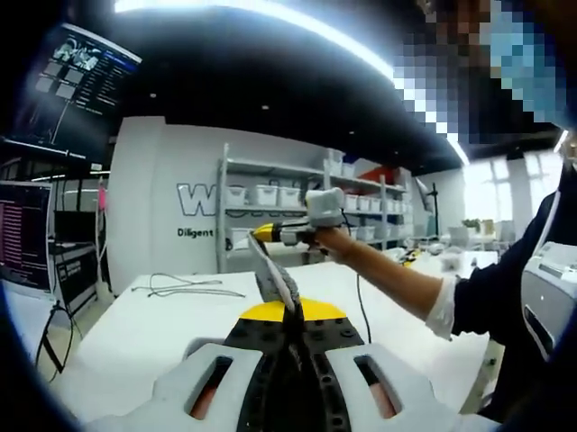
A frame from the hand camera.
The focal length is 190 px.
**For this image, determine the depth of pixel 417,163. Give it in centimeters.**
approx. 438 cm

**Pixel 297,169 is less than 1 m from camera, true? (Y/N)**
N

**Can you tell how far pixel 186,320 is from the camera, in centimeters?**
approx. 46 cm

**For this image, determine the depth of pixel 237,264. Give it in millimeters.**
approx. 2708 mm

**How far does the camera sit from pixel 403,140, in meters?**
approx. 3.29 m

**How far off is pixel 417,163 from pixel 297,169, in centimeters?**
approx. 393 cm

